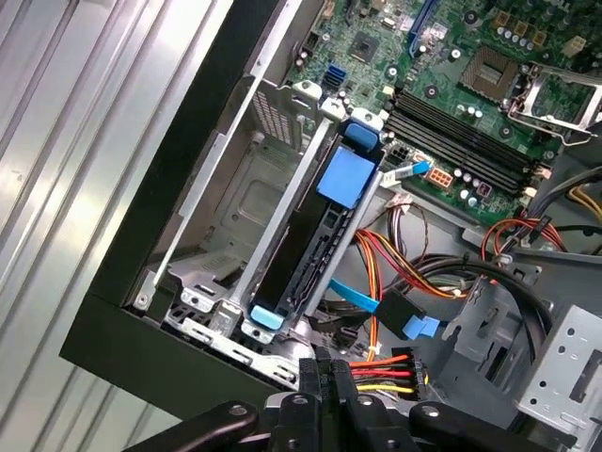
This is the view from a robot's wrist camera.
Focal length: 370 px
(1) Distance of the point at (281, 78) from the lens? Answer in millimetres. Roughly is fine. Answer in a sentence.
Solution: It's about 324 mm away.
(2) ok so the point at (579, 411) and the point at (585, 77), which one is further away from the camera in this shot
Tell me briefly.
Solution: Looks like the point at (585, 77).
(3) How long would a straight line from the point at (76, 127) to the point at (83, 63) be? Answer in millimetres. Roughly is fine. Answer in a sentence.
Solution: It comes to 60 mm.
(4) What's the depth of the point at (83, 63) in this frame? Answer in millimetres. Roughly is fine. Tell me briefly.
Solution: Estimated at 346 mm.
